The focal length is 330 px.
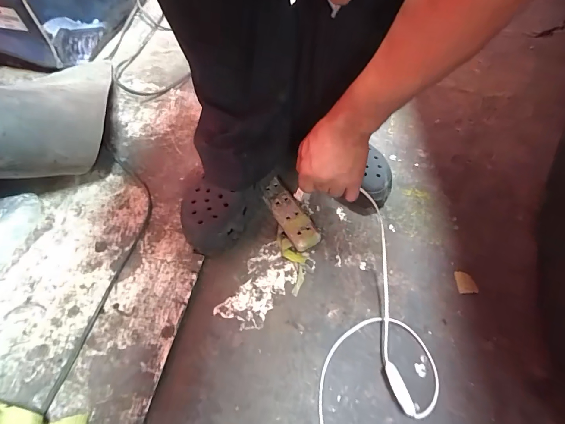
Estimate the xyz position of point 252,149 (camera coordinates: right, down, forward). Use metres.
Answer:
(-0.044, -0.092, 0.477)

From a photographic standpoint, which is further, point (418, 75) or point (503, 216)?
point (503, 216)

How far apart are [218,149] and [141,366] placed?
0.308 meters

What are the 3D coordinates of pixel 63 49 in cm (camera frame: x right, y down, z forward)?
(-49.3, -36.7, 74.6)

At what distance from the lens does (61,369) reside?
1.437ft

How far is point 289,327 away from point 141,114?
0.527m

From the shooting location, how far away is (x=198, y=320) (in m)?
0.475

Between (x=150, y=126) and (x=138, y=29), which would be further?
(x=138, y=29)

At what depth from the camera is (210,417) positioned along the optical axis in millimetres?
421

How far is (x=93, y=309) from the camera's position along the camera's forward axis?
478mm

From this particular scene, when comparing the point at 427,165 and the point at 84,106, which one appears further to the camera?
the point at 427,165

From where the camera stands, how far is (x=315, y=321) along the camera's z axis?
0.476m

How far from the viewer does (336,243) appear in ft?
1.770

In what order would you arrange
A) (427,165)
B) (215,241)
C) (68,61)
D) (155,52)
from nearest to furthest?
1. (215,241)
2. (427,165)
3. (68,61)
4. (155,52)

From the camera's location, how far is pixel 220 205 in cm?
49.7

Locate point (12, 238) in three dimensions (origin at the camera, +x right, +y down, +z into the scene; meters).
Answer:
(-0.404, 0.039, 0.507)

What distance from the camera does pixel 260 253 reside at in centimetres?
53.2

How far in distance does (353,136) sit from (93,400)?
1.497ft

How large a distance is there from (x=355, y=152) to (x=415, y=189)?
24.4 cm

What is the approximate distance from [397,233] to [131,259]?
0.427 m

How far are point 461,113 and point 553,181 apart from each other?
0.929 ft

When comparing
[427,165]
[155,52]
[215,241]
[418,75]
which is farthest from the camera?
[155,52]

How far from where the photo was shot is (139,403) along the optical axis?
0.417m
